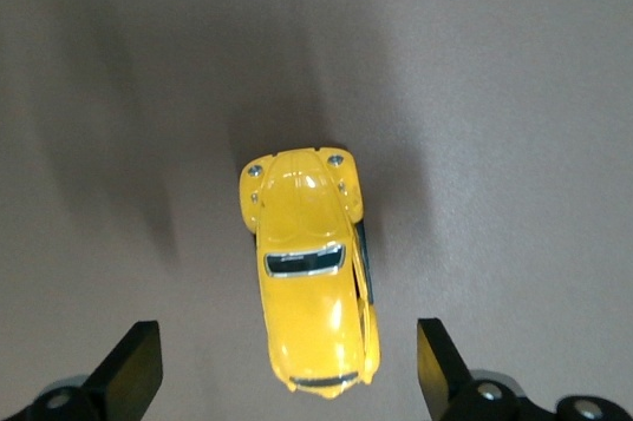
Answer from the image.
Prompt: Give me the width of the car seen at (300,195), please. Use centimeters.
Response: about 3.8 cm

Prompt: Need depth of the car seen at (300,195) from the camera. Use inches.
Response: about 6.1 in

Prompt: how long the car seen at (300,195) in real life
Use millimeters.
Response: about 90 mm

